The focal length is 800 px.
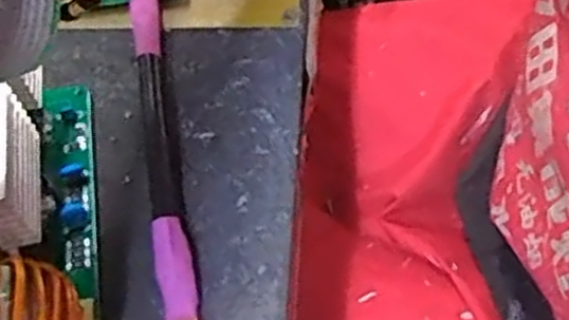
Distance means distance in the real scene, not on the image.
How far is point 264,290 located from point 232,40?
0.388ft

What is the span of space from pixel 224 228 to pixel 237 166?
0.03 meters

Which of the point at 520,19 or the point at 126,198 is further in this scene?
the point at 520,19

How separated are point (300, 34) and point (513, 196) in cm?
12.3

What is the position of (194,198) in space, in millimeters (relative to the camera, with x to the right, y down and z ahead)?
(-36, 15, 326)

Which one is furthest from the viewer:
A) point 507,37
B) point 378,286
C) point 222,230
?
point 507,37

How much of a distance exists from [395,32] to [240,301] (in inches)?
10.55

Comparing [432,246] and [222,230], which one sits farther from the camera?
[432,246]

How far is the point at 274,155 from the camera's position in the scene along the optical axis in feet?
1.10

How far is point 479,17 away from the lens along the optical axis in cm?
51.7

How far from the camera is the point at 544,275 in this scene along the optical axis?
33.7 centimetres

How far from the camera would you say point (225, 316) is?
0.30 metres

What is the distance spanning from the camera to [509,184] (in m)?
0.37

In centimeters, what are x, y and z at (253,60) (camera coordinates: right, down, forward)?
(-1.4, -4.4, 35.5)

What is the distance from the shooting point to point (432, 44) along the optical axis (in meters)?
0.51

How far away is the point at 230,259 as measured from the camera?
31.3 centimetres

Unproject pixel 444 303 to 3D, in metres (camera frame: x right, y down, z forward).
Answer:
(0.088, 0.079, 0.437)

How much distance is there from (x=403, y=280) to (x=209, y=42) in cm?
18.0

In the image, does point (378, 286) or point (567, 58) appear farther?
point (378, 286)

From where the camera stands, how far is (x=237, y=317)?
30.2cm

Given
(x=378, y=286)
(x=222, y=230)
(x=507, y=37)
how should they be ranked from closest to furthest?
(x=222, y=230) < (x=378, y=286) < (x=507, y=37)

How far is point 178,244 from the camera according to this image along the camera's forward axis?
30.4cm
